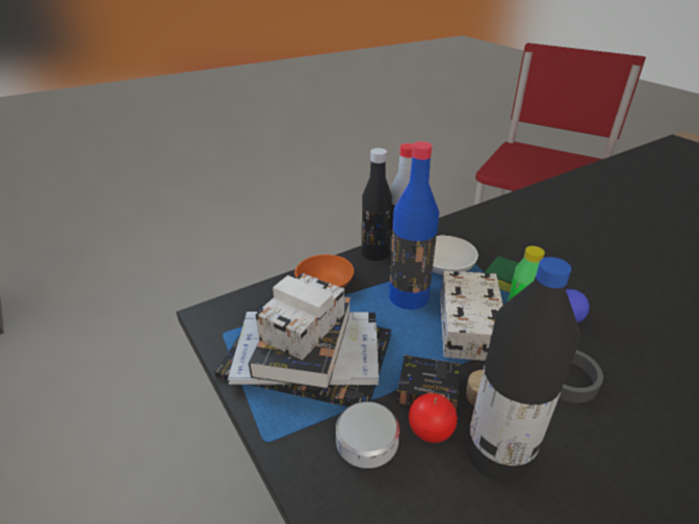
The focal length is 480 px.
(1) I need to know: is the can near 367,435 over 200 centimetres from the camera?
Solution: no
(2) Can you measure the box near 428,380 to the can near 367,435 in cm?
Solution: 13.4 centimetres
(3) quick check: the spot at pixel 388,447 or the bottle near 377,210 closer to cam?
Solution: the spot at pixel 388,447
